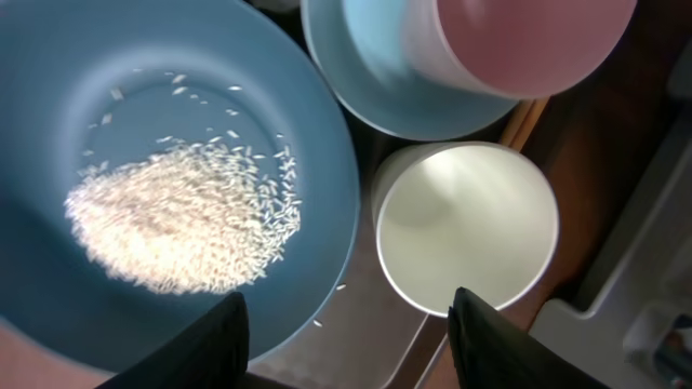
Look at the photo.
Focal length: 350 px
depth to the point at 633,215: 22.3cm.
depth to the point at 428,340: 25.3cm.
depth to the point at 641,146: 23.2cm.
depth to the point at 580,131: 22.6cm.
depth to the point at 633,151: 23.3cm.
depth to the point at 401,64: 20.6cm.
